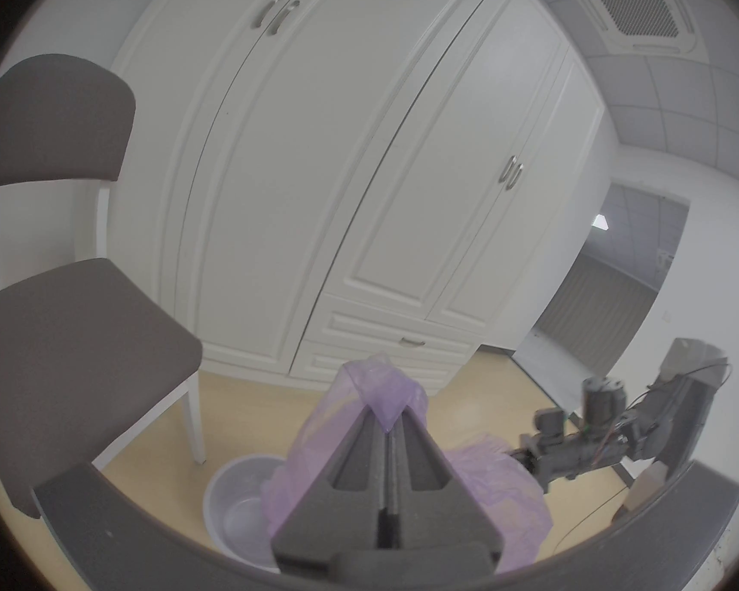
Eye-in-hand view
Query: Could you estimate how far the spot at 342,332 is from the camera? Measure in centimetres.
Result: roughly 72.7 cm
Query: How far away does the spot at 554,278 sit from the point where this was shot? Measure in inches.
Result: roughly 73.3 in
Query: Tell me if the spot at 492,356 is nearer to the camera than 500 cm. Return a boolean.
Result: true
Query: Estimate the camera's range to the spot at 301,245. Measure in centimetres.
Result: roughly 55.6 cm
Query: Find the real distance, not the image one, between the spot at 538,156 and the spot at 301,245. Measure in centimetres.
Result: roughly 85.8 cm
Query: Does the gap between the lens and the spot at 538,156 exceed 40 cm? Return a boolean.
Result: true
